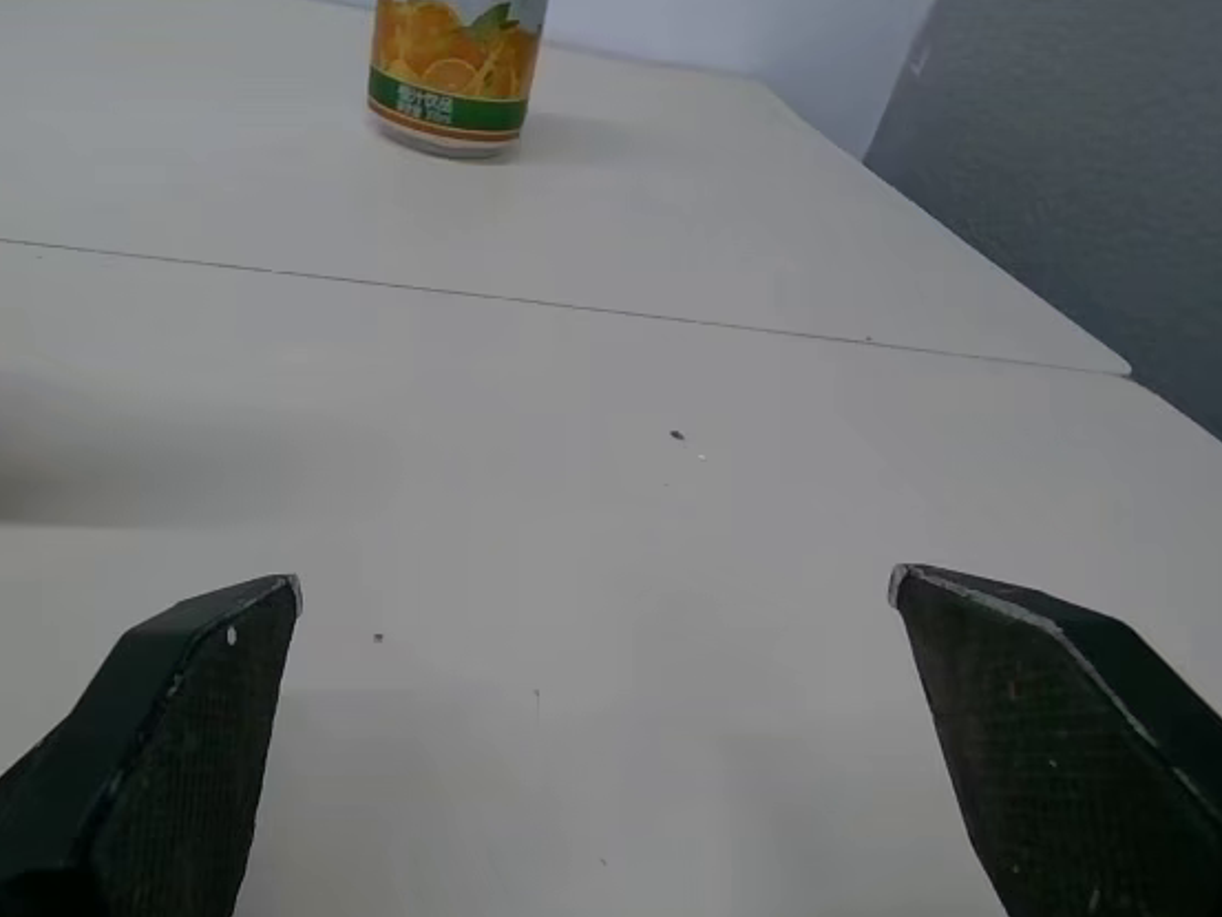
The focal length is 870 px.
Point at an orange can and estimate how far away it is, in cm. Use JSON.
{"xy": [456, 69], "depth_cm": 33.7}
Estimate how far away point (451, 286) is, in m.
0.282
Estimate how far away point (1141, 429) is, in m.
0.304
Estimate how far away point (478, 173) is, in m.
0.373
